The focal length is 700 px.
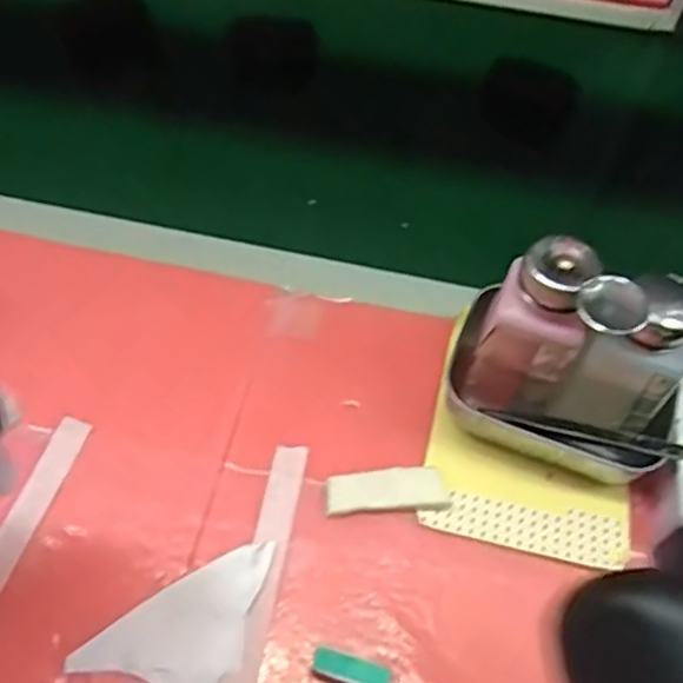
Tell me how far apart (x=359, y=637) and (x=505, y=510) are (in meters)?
0.113

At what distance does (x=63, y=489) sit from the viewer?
16.65 inches

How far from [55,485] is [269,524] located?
133mm

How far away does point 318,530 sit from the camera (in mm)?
410

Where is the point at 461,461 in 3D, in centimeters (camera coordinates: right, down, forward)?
(7.5, 7.5, 44.3)

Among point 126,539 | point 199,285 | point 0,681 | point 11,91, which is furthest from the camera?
point 11,91

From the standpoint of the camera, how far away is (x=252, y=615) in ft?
1.252

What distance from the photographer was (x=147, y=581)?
15.27 inches

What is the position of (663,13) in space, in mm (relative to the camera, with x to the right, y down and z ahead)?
(346, -352, 753)

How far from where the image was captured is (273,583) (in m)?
0.392

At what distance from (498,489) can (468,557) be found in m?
0.052

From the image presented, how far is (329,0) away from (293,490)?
19.68 inches

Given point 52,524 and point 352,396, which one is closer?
point 52,524

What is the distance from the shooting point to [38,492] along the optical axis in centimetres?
41.8

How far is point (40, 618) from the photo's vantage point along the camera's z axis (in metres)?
0.378

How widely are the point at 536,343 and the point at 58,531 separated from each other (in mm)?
292

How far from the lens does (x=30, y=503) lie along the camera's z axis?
0.414 m

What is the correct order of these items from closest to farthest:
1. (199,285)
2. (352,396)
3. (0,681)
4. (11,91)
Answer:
(0,681) → (352,396) → (199,285) → (11,91)

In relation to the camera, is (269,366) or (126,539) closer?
(126,539)

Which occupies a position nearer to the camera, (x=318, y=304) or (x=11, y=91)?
(x=318, y=304)

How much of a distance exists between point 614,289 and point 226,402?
0.249 metres

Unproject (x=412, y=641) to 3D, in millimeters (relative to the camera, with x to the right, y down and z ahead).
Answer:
(39, 163, 380)

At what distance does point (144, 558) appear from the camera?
39.5 cm
